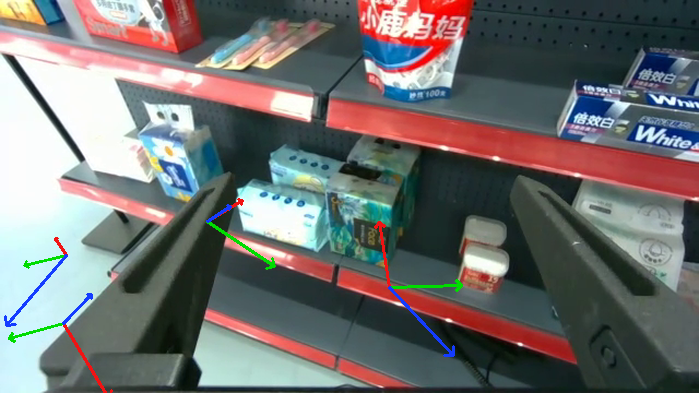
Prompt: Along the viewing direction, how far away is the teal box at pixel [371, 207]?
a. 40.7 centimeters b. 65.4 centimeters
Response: b. 65.4 centimeters

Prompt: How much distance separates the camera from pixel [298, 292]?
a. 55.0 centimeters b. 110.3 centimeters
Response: b. 110.3 centimeters

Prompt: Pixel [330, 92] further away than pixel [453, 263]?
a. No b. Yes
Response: a. No

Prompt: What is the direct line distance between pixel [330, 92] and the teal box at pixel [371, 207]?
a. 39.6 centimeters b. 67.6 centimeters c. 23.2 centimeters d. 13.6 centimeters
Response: c. 23.2 centimeters

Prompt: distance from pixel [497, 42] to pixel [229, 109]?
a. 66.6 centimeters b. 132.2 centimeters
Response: a. 66.6 centimeters

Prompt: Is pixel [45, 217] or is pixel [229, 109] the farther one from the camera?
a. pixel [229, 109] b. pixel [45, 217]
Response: b. pixel [45, 217]

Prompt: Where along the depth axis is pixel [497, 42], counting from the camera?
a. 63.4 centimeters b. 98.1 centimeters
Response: a. 63.4 centimeters

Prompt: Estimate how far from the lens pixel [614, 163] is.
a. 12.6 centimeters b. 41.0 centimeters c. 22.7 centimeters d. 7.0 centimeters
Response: b. 41.0 centimeters

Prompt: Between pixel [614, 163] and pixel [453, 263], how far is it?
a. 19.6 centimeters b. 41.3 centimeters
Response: b. 41.3 centimeters

